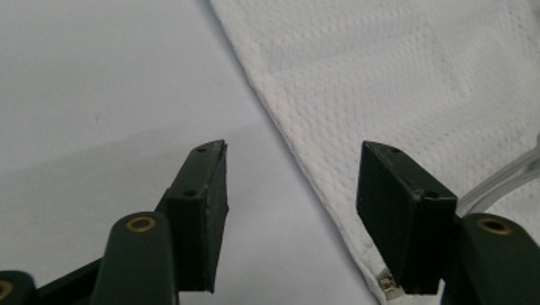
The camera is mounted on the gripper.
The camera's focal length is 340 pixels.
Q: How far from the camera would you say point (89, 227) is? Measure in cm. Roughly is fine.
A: 12
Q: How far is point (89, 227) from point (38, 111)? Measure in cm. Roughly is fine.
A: 5
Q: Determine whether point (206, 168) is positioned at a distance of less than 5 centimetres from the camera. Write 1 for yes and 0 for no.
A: 0
